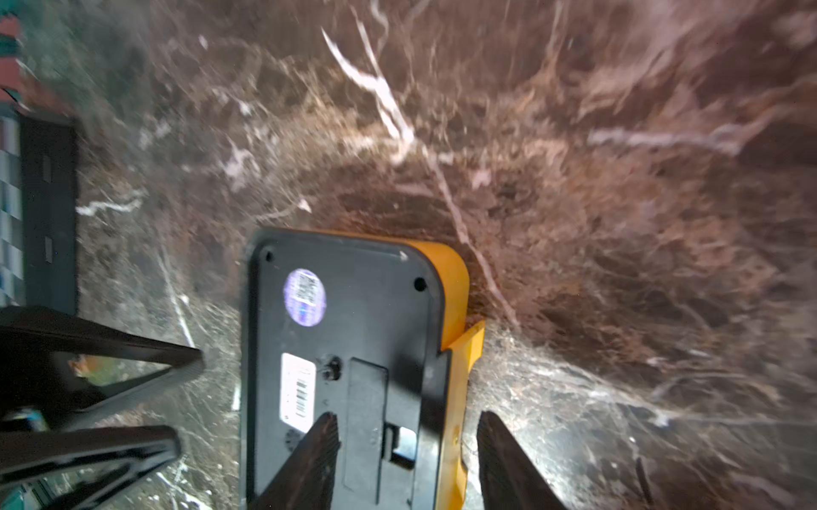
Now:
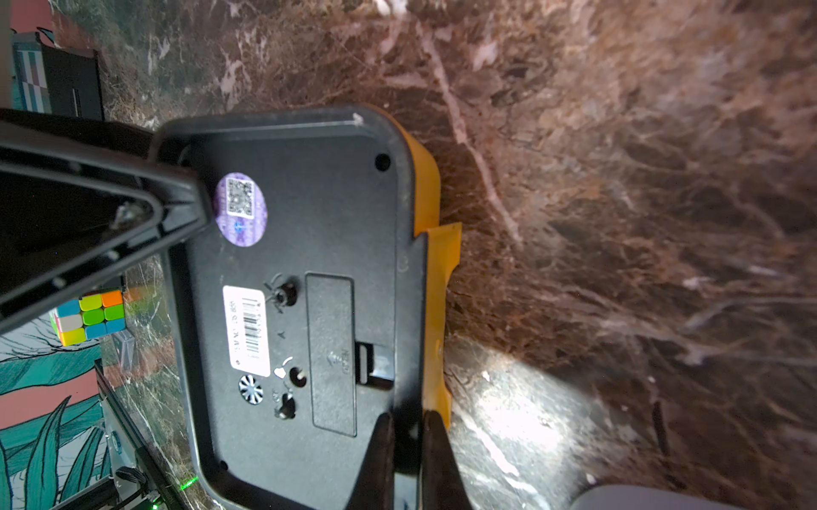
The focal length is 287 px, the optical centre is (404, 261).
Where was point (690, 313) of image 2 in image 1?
[654, 384]
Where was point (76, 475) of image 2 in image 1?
out of view
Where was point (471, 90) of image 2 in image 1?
[471, 203]
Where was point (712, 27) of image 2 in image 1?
[644, 183]
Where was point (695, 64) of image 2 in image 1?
[637, 205]
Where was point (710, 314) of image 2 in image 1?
[668, 386]
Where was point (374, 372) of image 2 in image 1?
[397, 450]
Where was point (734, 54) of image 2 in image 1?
[660, 202]
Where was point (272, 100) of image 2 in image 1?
[282, 188]
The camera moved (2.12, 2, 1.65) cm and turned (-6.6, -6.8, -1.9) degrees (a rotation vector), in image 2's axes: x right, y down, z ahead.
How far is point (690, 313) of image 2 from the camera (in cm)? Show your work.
In image 1: (654, 384)
Lens distortion: small
Without the rotation = (654, 384) rotated by (6.6, 6.8, 1.9) degrees = (703, 368)
Shift in y = 368 - 313 = 55 px
Pixels from centre = 368 - 261 = 107 px
Depth = (focal length · move down - pixels from centre · move ahead) / shift = (287 · 2 - 107 · 1.65) / 55 = (574 - 176.55) / 55 = 397.45 / 55 = 7.2 cm
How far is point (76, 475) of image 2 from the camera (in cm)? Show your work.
In image 1: out of view, so can't triangulate
Estimated depth ≈ 56.1 cm
